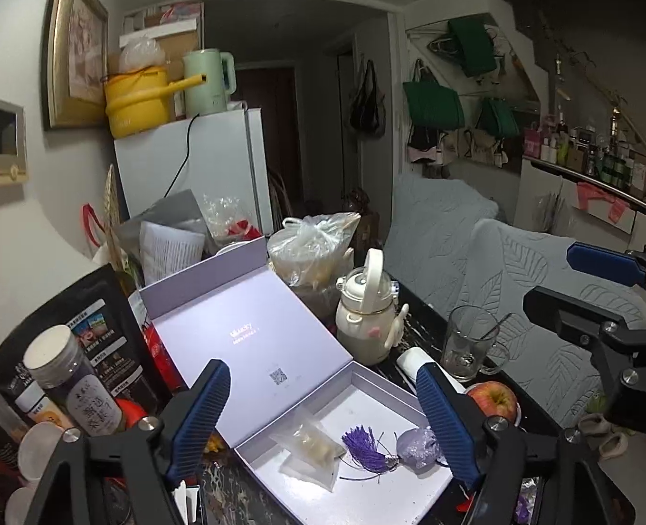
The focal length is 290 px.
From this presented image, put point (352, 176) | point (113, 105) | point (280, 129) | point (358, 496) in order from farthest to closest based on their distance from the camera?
point (280, 129) > point (352, 176) > point (113, 105) > point (358, 496)

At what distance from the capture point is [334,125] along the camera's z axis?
9.915 feet

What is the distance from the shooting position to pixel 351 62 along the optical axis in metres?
2.461

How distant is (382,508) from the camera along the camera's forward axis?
10.00 inches

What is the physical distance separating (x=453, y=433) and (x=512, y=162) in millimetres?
2810

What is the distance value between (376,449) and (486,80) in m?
2.746

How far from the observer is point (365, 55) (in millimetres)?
1914

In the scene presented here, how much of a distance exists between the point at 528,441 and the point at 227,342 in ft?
1.268

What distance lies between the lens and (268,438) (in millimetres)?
327

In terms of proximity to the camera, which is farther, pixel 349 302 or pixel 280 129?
pixel 280 129

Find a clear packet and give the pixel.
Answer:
(310,453)

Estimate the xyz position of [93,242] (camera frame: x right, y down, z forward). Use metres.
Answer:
(-0.634, -0.070, 0.626)

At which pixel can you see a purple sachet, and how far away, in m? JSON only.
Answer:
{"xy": [417, 446], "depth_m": 0.294}

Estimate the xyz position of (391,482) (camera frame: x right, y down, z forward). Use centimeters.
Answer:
(8.8, 27.6, 28.5)

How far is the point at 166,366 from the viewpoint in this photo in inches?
14.59

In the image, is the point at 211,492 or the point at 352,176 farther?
the point at 352,176

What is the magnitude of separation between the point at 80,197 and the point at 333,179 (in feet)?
9.888

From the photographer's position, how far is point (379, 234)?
2473 mm

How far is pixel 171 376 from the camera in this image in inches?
14.42
